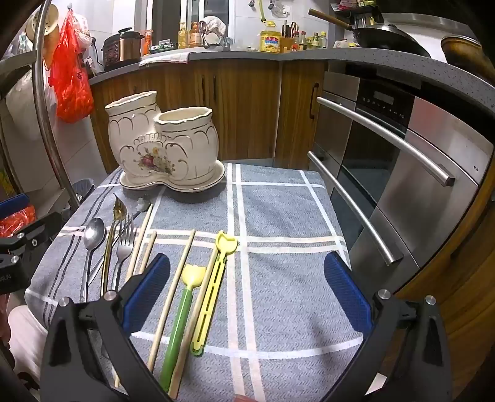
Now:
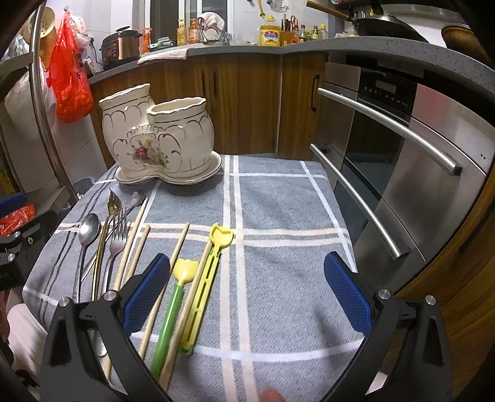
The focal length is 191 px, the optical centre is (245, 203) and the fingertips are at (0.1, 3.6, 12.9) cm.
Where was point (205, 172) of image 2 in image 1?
[209, 180]
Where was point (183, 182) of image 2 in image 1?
[188, 190]
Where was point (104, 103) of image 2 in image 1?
[111, 109]
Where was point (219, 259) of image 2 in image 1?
[225, 265]
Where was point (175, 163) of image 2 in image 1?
[181, 172]
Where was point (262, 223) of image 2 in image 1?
[265, 231]
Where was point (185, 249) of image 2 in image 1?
[192, 255]
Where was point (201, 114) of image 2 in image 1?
[208, 124]
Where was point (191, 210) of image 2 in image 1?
[197, 217]
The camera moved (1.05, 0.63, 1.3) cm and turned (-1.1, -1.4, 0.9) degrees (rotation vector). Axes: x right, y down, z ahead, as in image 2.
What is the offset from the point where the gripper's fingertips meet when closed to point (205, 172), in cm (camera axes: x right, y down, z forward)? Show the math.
Same point in image 1: (209, 180)
Lens distortion: small
With the camera's turn undone = (209, 180) rotated by (1.1, 1.4, -0.9) degrees = (213, 177)
Shift in x = 213 - 205 = 8 px, too small to triangulate
Estimated depth ≈ 26.4 cm
Right of the camera = (x - centre x) * depth / focal length = (205 - 245) * 26.4 / 191 = -5.5 cm
Down from the camera = (y - centre y) * depth / focal length = (172 - 203) * 26.4 / 191 = -4.3 cm
Offset = (right, down, depth) - fingertips = (-5.5, -4.3, 26.4) - (0.1, 3.6, 12.9) = (-5.6, -7.9, 13.5) cm
Between the fingers? no
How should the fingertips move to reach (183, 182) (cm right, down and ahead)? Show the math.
Same point in image 1: (188, 190)
Lens distortion: too large to triangulate
Estimated depth ≈ 24.8 cm
Right of the camera ≈ -8.4 cm
Down from the camera ≈ -2.8 cm
Offset = (right, down, depth) - fingertips = (-8.4, -2.8, 24.8) - (0.1, 3.6, 12.9) = (-8.5, -6.4, 11.9) cm
Between the fingers? no
